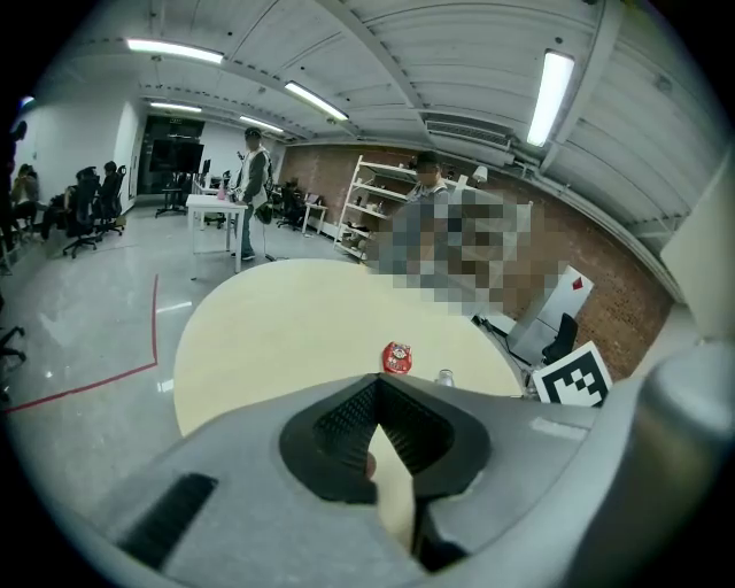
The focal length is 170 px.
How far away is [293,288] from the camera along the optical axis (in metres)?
0.52

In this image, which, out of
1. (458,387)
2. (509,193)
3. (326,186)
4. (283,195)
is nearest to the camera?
(458,387)

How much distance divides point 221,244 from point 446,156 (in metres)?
4.07

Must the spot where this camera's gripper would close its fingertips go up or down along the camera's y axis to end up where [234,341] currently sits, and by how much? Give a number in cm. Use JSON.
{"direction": "down", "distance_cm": 4.9}

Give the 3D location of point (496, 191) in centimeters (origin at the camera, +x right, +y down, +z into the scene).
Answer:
(203.1, -163.7, 227.3)

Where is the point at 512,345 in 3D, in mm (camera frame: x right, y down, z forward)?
(2150, 854, 2188)

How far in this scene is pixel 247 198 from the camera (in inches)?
58.42

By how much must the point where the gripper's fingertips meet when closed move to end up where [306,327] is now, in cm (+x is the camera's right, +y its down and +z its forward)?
(-17.1, 3.8, 28.6)

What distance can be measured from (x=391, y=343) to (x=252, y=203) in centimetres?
211.0

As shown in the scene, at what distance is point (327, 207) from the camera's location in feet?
14.07

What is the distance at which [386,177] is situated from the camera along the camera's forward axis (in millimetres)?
3272

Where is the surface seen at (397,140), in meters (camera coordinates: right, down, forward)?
(0.504, -3.118, 2.925)

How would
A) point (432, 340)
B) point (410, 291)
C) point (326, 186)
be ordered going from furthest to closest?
point (326, 186)
point (410, 291)
point (432, 340)

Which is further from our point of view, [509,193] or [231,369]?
[509,193]

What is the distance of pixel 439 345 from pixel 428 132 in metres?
3.13

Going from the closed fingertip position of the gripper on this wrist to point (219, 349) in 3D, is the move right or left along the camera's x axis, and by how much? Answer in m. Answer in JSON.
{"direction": "left", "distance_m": 0.293}

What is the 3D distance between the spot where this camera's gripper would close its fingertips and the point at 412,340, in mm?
410

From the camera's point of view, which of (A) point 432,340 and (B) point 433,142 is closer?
(A) point 432,340

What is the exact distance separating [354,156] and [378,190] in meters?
1.86

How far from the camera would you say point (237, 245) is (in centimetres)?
151.3

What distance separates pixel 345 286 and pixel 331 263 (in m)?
0.21

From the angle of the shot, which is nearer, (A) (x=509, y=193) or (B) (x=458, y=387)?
(B) (x=458, y=387)

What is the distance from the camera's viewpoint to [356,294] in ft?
2.06

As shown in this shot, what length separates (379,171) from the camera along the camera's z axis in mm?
3085

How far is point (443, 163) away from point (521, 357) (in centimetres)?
351.6

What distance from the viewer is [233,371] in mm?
232

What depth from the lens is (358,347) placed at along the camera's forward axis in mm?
403
